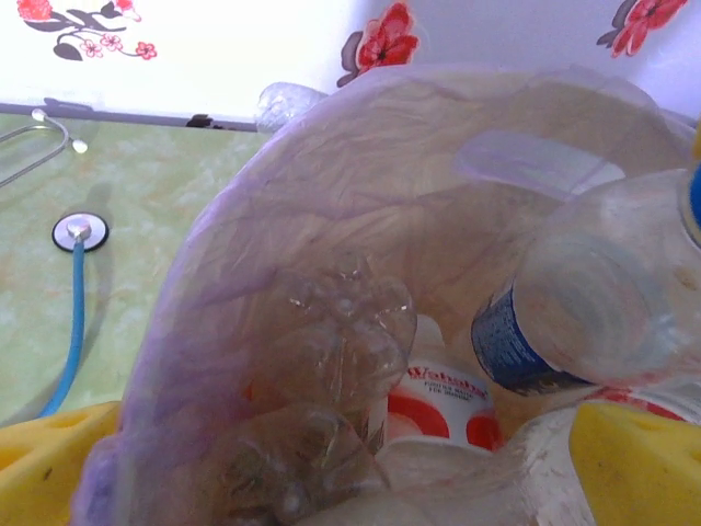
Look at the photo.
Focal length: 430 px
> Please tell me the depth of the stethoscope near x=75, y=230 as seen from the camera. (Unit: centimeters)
Its depth is about 39.6 centimeters.
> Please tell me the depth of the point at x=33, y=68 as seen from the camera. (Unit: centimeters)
Its depth is about 43.7 centimeters.
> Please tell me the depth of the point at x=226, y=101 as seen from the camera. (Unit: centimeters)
Its depth is about 51.3 centimeters.
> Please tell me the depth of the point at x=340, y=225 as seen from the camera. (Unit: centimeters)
Its depth is about 17.3 centimeters.
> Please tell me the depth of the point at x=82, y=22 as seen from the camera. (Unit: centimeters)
Its depth is about 41.2 centimeters.
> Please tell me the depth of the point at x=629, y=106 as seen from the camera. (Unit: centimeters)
Its depth is about 18.3 centimeters.
